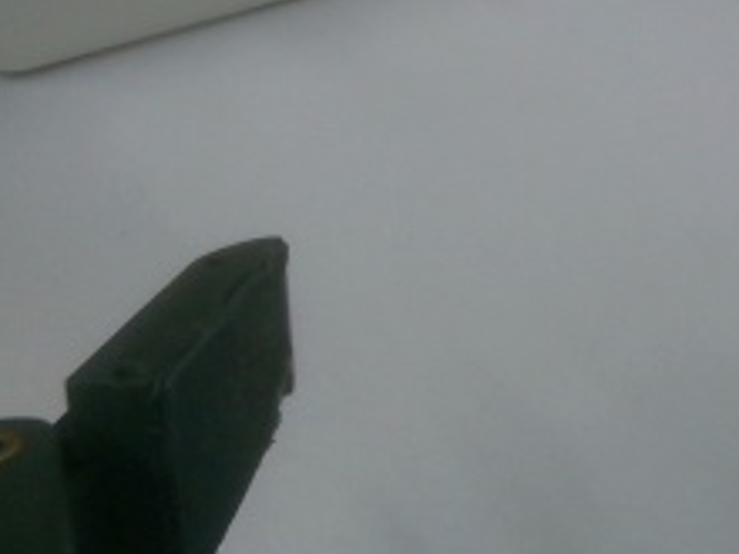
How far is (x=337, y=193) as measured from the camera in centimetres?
29.4

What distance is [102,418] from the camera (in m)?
0.070

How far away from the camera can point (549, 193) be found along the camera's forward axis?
286mm

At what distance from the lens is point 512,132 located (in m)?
0.315

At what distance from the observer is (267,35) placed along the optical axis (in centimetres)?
38.1

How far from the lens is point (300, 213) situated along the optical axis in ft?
0.945

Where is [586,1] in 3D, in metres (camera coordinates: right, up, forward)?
(0.123, 0.156, 0.393)

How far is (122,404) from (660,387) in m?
0.191

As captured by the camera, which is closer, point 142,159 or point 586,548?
point 586,548

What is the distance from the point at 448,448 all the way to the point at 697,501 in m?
0.071

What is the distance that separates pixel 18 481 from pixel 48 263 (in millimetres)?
232

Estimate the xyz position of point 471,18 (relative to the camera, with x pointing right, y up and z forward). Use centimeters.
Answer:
(5.6, 14.1, 38.6)

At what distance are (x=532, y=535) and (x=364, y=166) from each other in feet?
0.544

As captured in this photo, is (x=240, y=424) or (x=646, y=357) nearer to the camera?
(x=240, y=424)

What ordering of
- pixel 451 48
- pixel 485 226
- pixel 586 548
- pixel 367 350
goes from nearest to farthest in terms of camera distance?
pixel 586 548, pixel 367 350, pixel 485 226, pixel 451 48

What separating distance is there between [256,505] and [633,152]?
204 millimetres

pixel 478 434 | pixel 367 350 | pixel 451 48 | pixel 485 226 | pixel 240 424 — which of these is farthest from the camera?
pixel 451 48

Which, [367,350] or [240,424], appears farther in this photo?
[367,350]

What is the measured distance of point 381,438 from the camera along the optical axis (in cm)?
21.9

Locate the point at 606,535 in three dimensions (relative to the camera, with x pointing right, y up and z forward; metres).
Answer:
(0.064, -0.070, 0.193)

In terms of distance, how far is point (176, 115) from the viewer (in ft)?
1.107

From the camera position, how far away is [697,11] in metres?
0.382

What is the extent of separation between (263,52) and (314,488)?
0.779ft
